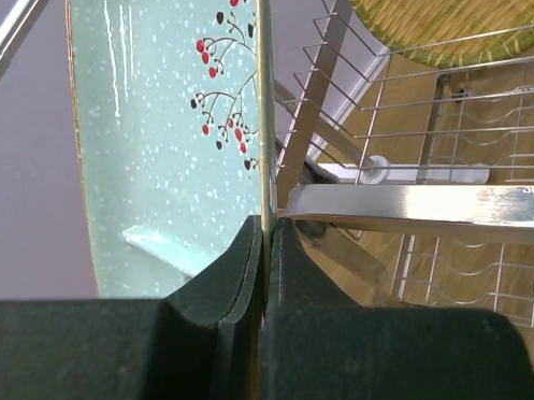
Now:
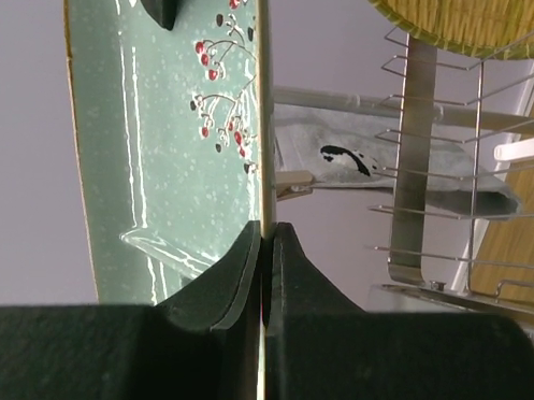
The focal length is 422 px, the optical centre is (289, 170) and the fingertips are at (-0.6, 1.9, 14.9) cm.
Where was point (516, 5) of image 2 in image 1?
[440, 18]
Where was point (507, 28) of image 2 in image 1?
[424, 34]
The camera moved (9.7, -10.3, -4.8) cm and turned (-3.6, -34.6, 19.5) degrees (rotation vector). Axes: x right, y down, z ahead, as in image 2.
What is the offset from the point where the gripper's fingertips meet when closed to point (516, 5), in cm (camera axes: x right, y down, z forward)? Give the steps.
Same point in image 1: (440, 18)
Lens distortion: small
Corrected for the turn = (440, 18) rotated by (3.6, 34.6, -19.5) degrees = (755, -230)
Parallax in x = 755 − 516 = 239 px
Pixels from centre = 755 − 289 = 466 px
Depth = (focal length × move right − pixels from centre × move ahead) ÷ parallax = (422 × 9.7 − 466 × (-4.8)) ÷ 239 = (4093.4 − (-2236.8)) ÷ 239 = 6330.2 ÷ 239 = 26.5 cm
Right of the camera ≈ 14.4 cm
Down from the camera ≈ -10.5 cm
From the fingertips = (right, down, depth) − fingertips = (14.4, -10.5, 26.5) − (-0.6, 1.9, 14.9) = (15.0, -12.4, 11.6) cm
Would the fingertips close on that exact spot? no
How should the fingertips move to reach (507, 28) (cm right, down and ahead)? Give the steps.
Same point in image 1: (424, 34)
Lens distortion: small
Corrected for the turn = (424, 34) rotated by (3.6, 34.6, -19.5) degrees = (731, -187)
Parallax in x = 731 − 507 = 224 px
Pixels from centre = 731 − 289 = 442 px
Depth = (focal length × move right − pixels from centre × move ahead) ÷ parallax = (422 × 9.7 − 442 × (-4.8)) ÷ 224 = (4093.4 − (-2121.6)) ÷ 224 = 6215 ÷ 224 = 27.7 cm
Right of the camera ≈ 14.5 cm
Down from the camera ≈ -9.4 cm
From the fingertips = (right, down, depth) − fingertips = (14.5, -9.4, 27.7) − (-0.6, 1.9, 14.9) = (15.1, -11.3, 12.8) cm
Would the fingertips close on that exact spot? no
